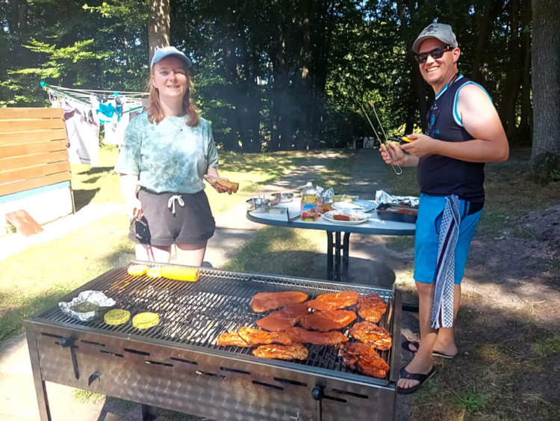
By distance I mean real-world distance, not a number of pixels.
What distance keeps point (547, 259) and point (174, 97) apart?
430cm

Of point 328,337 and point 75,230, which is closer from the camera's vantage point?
point 328,337

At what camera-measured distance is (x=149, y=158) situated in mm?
2646

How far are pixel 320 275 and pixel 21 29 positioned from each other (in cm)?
2011

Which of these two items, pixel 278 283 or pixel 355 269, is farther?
pixel 355 269

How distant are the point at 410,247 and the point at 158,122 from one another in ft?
12.5

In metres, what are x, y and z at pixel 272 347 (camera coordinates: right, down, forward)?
(-0.03, 0.59, 1.73)

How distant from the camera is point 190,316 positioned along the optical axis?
2.05m

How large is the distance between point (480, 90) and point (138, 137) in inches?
80.5

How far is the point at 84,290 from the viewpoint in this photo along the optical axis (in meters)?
2.27

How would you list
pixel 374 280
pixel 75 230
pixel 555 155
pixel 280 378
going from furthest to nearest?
pixel 555 155 → pixel 75 230 → pixel 374 280 → pixel 280 378

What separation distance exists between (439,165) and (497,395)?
4.92ft

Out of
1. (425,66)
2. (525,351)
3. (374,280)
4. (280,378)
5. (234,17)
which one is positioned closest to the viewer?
(280,378)

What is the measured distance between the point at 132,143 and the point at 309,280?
4.70 feet

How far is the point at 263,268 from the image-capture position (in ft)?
15.2

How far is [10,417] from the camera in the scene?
2426mm

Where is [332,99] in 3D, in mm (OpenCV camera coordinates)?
(2693, -5653, 20656)

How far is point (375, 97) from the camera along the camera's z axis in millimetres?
22094

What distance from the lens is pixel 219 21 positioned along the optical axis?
1714 centimetres

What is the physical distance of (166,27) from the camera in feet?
32.0

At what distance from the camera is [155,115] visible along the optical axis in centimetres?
265

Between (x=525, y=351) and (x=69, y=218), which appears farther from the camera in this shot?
(x=69, y=218)

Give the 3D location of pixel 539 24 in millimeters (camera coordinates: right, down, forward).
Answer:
(5095, -3651, 7930)
